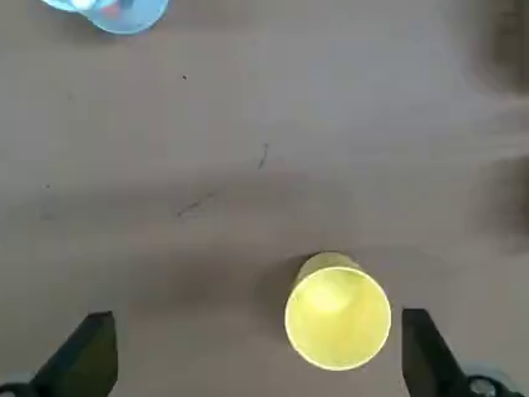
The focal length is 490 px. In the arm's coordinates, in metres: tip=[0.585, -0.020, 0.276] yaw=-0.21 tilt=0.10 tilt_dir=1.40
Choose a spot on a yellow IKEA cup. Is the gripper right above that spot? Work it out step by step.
Yellow IKEA cup: pixel (337, 313)
Going straight down, the gripper lands at: (282, 199)
Offset right in the image ≈ 0.044 m
Offset up in the image ≈ -0.090 m
Image right, in the arm's axes = (cos(yaw), sin(yaw)) = (cos(-0.21), sin(-0.21)) = (0.978, -0.208)
Image up, in the arm's axes = (-sin(yaw), cos(yaw)) = (0.208, 0.978)
Move = offset right · image right + offset up · image up = 0.044 · (0.978, -0.208) + (-0.090) · (0.208, 0.978) = (0.024, -0.097) m
Goal = tip + move = (0.585, -0.020) + (0.024, -0.097) = (0.609, -0.117) m
Distance to move = √(0.024² + (-0.097)²) = 0.100 m
Lined up (within 0.02 m)? 0.100 ≥ 0.02, so no
